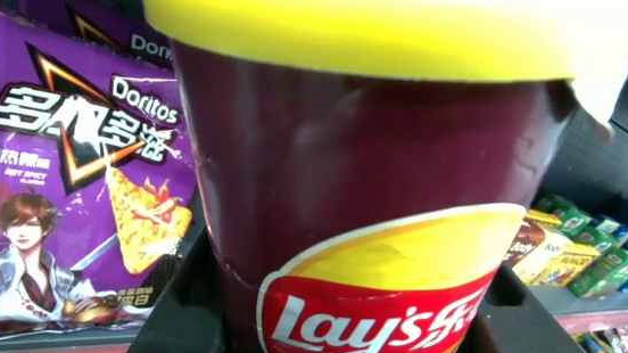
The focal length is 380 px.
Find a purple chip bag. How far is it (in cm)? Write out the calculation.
Location: (73, 182)
Endpoints: (71, 40), (71, 329)
Span in pixels = 329 - 40 = 289 px
Actual span ≈ 20.7 cm
Distance from the camera = focal length * actual span / span in pixels = 380 * 20.7 / 289 = 27.2 cm
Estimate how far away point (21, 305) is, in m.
0.24
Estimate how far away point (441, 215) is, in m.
0.05
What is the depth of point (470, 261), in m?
0.06
